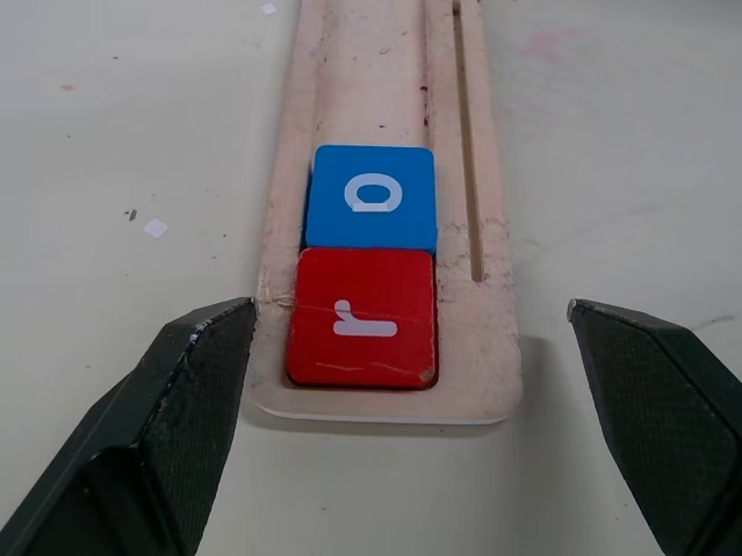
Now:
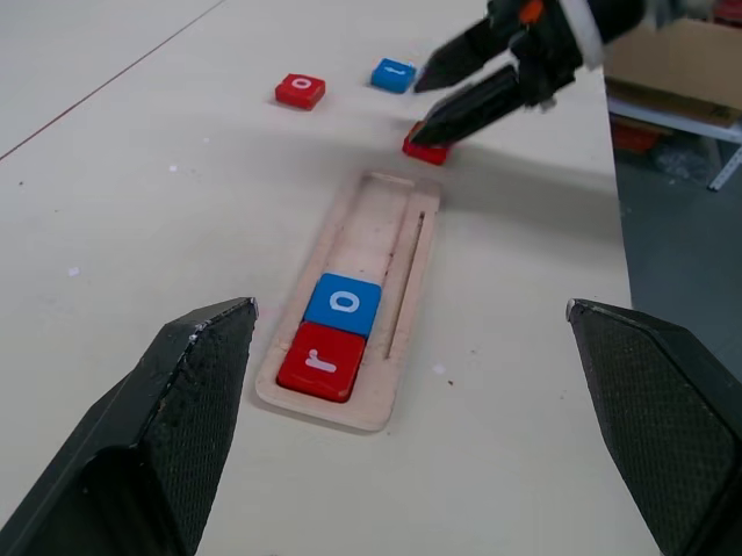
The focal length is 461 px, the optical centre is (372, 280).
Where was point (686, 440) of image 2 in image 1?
on the gripper
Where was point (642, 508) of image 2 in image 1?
on the gripper
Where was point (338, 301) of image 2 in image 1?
moved
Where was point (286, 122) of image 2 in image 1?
out of view
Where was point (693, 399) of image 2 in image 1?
on the gripper
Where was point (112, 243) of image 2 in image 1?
out of view
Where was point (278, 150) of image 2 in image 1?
out of view
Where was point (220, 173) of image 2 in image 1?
out of view
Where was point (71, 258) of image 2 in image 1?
out of view
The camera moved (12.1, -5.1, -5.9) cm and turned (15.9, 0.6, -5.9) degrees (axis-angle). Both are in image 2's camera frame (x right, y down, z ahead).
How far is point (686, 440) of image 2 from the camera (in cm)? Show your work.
Match in image 1: it moves with the camera, so can't triangulate
Estimated depth ≈ 6.5 cm
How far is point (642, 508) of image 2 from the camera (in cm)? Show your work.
Match in image 1: it moves with the camera, so can't triangulate
Estimated depth ≈ 7.5 cm
